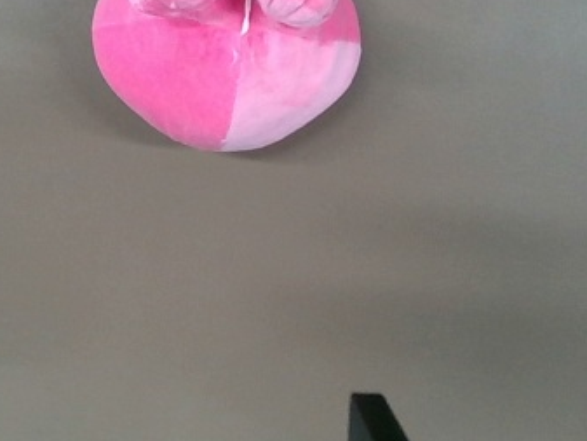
[request] Order the point at <389, 81> and the point at <169, 56> by distance to the camera: which is closest? Answer in JSON.
[reply] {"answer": "point at <169, 56>"}
[request] Of the point at <105, 316> and the point at <187, 18>, which has the smaller depth? Answer in JSON.
[reply] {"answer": "point at <187, 18>"}
[request] Depth of the point at <507, 253> from the viewer (m)? Roughly is fine. Answer in JSON.
[reply] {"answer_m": 0.60}
[request] How much distance separates the camera from the point at <140, 159> (m)? Roughly is fine. Answer in JSON.
[reply] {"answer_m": 0.55}
[request] the depth at the point at <272, 215> (m)? Roughly is fine. Answer in JSON.
[reply] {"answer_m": 0.57}
[request] Measure how far the point at <507, 253> and the point at <105, 316> are from each other. Answer in m. Roughly is fine. Answer in JSON.
[reply] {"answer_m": 0.35}
